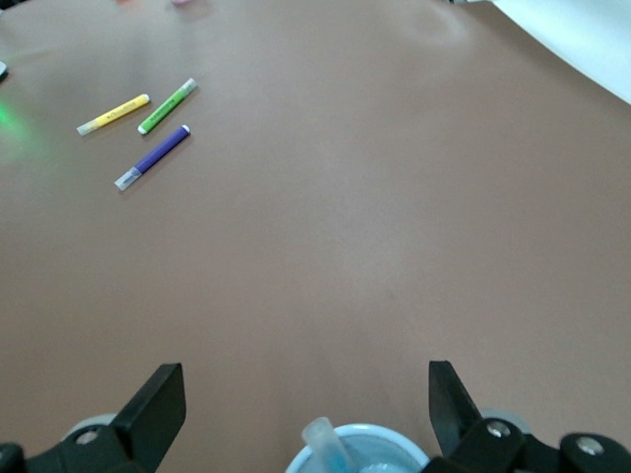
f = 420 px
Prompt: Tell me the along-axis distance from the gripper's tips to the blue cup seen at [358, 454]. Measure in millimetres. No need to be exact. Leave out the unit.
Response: 70

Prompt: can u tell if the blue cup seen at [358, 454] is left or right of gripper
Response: right

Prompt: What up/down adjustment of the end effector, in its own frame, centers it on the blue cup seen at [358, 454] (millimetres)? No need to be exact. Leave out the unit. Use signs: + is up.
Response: -89

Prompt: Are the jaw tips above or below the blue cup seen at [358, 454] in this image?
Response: above

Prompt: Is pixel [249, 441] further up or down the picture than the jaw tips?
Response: down

